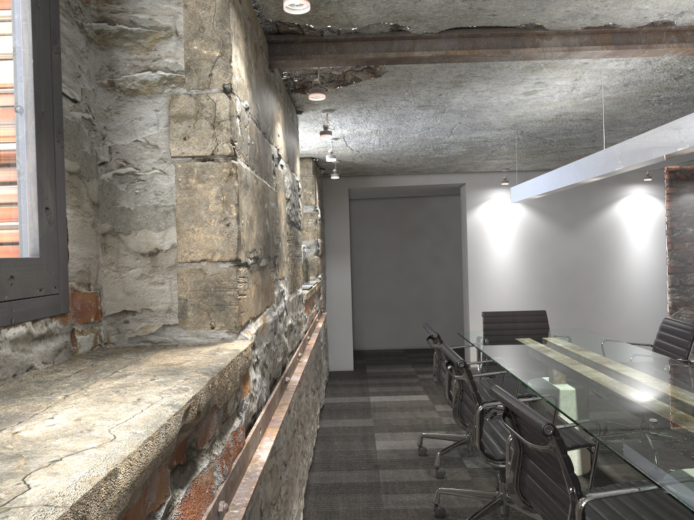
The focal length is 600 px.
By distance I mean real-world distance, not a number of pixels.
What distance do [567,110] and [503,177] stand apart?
2.67 m

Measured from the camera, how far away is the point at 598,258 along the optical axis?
6604mm

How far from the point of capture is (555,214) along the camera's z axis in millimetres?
6600

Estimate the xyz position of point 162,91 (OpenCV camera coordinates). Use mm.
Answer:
(-486, -445, 1588)

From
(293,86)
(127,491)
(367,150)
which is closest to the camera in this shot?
(127,491)

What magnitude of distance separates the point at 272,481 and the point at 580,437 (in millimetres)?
1396

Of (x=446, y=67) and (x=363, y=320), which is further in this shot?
(x=363, y=320)

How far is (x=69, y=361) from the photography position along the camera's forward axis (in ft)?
4.53

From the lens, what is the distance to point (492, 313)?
4.46 m

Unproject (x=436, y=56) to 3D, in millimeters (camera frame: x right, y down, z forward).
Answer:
(351, -796, 2350)

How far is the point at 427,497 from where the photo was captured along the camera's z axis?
317 centimetres

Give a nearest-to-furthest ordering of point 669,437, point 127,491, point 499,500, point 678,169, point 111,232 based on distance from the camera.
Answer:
point 127,491, point 111,232, point 669,437, point 499,500, point 678,169

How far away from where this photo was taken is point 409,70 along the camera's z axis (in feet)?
9.23

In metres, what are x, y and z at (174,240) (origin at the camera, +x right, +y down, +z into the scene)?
(-0.46, -0.05, 1.59)

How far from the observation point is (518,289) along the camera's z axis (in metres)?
6.61

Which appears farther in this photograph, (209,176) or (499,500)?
(499,500)

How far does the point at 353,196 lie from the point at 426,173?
1228mm

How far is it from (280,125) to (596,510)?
1.92 meters

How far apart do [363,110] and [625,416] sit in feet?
7.40

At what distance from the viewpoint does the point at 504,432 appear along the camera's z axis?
2822mm

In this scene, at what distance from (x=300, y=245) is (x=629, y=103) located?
2137mm

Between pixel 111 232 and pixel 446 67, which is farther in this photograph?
pixel 446 67

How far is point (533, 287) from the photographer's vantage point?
6.61 metres
